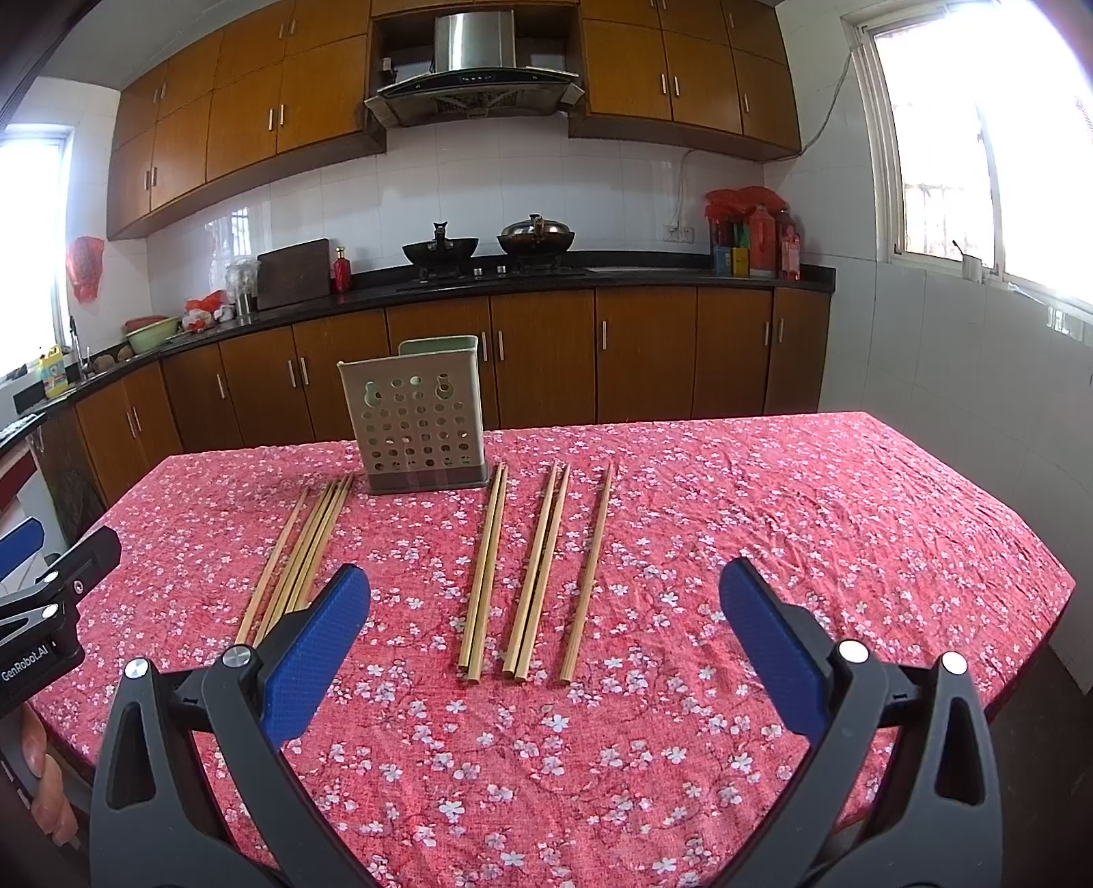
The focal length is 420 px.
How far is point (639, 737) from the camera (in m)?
0.181
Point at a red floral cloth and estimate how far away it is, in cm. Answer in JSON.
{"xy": [643, 772], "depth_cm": 16.2}
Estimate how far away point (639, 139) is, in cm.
164.8
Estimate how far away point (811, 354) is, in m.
1.669
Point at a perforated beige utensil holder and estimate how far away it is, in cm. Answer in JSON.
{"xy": [415, 405], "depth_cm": 38.1}
